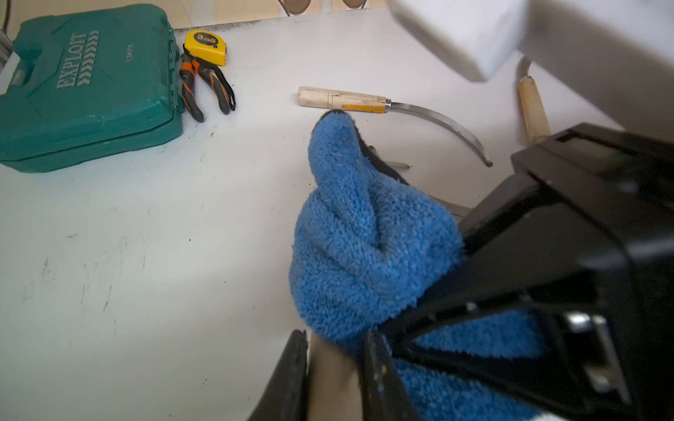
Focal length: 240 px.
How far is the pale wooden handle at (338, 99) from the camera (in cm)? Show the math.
Actual span ≈ 12.8 cm
Opposite edges: (298, 95), (385, 105)
Apparent span = √((385 − 298)² + (105 − 95)²) = 88 px
Depth = focal length × actual span / apparent span = 240 × 12.8 / 88 = 34.9 cm
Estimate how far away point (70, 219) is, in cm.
26.5
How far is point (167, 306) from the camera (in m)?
0.227
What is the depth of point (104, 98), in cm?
27.4
